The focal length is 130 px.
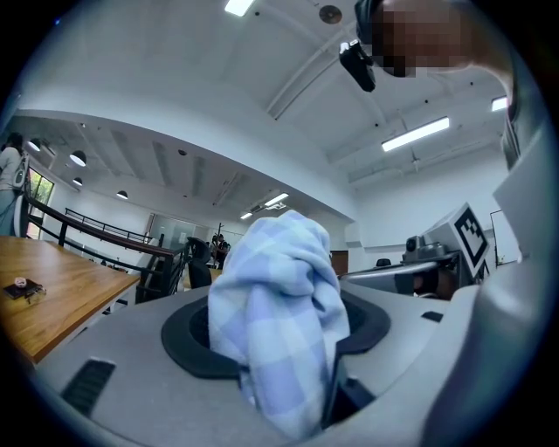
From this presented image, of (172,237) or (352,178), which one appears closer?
(352,178)

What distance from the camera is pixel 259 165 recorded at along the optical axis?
5.410 ft

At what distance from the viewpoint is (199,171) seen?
12.683 ft

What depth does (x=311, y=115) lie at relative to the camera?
6.359 feet

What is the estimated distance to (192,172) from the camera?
3939 mm

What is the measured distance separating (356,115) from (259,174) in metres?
2.033

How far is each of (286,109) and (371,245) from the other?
3.407m

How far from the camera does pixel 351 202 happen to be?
3.076 meters

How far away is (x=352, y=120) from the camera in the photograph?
1.837m

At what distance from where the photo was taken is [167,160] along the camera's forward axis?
3.268m

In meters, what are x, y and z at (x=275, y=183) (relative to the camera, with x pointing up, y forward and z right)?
(0.536, 1.882, -0.035)

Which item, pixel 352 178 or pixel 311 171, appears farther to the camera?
pixel 352 178

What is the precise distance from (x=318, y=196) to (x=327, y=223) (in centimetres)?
196.6

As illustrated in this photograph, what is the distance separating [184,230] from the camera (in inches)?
201.62

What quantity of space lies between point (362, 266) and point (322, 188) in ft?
7.186

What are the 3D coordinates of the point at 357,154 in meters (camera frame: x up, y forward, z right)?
(1.444, 2.468, 1.755)

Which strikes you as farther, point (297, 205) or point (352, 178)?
point (297, 205)

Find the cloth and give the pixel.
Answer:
(279, 296)
